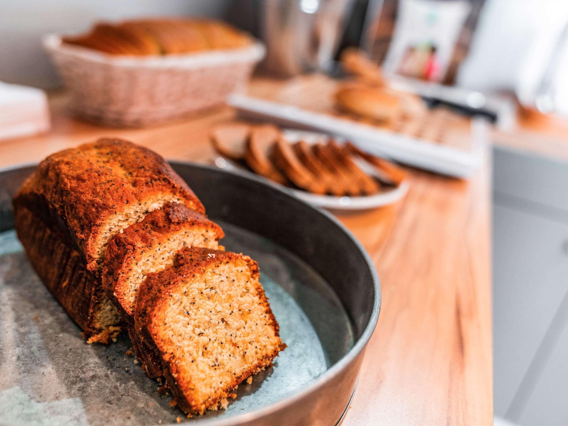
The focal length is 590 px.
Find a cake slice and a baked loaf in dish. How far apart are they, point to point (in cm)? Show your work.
Cake slice: pixel (207, 325), depth ≈ 31.3 cm
Baked loaf in dish: pixel (147, 268), depth ≈ 32.6 cm
Difference in the image plane ≈ 4.6 cm
Depth difference = 32.6 − 31.3 = 1.3 cm
Total distance = √(difference in the image plane² + depth difference²) = √(4.6² + 1.3²) = 4.8 cm
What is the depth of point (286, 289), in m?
0.396
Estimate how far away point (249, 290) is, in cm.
33.5
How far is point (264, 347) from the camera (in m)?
0.328
